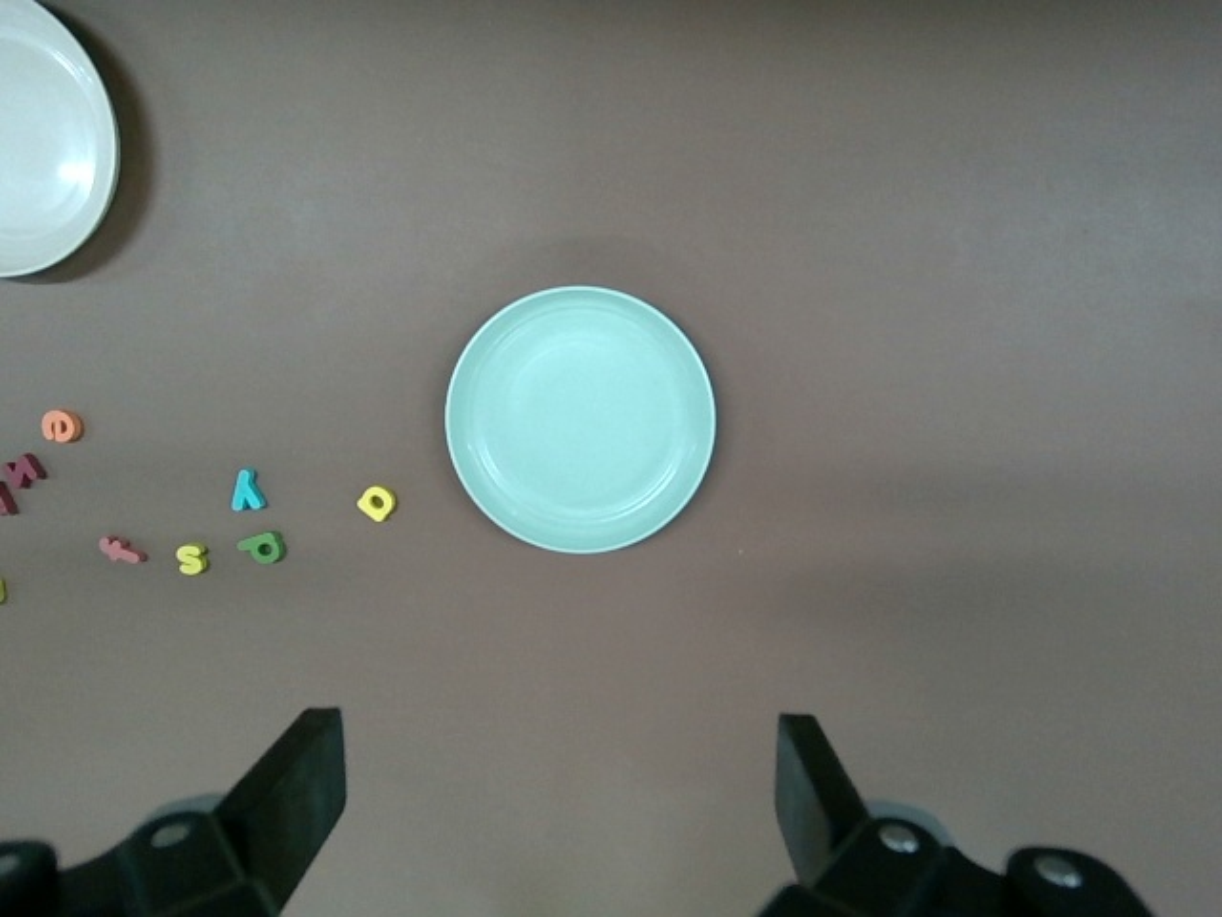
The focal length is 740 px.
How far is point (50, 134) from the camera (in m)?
0.535
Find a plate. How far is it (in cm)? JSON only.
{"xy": [579, 402], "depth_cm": 56.2}
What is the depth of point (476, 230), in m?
0.545
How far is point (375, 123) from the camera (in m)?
0.534
